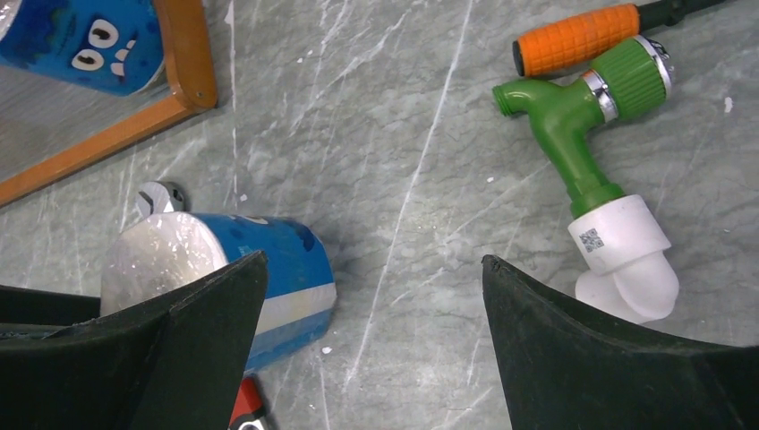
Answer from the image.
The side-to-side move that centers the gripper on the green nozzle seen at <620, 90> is 124 millimetres to the right.
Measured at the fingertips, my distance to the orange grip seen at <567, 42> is 168 millimetres.
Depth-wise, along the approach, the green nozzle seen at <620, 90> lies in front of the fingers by 92 millimetres.
